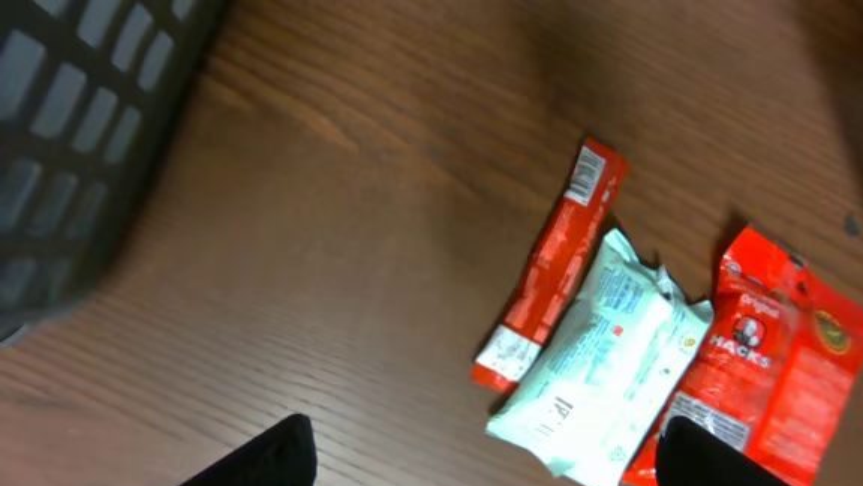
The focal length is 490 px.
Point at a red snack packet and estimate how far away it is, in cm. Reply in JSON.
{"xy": [764, 389], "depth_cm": 26.9}
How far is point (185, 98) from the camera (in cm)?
26.5
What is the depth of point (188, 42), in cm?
23.9
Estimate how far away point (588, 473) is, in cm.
27.4
